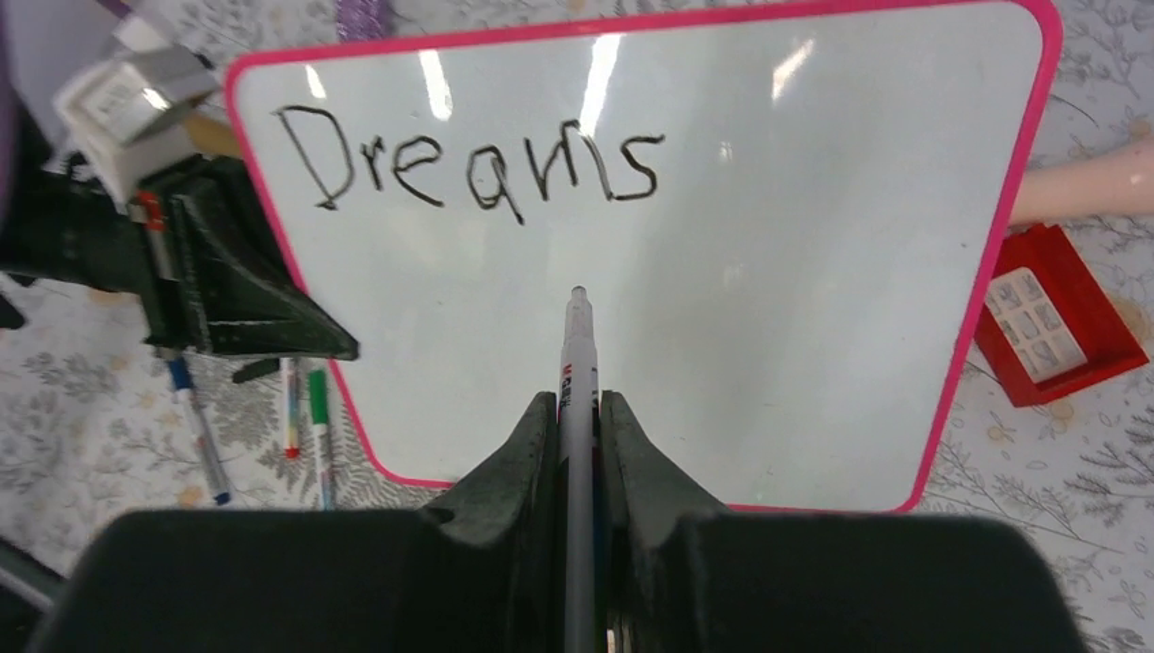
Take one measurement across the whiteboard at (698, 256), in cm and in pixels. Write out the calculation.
Actual size ≈ 34.7 cm
Edges: (289, 259), (995, 254)
Apparent size = sqrt((995 - 289)^2 + (259 - 254)^2) = 706 px
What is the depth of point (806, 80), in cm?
22.9
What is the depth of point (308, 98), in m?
0.270
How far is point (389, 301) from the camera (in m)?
0.326
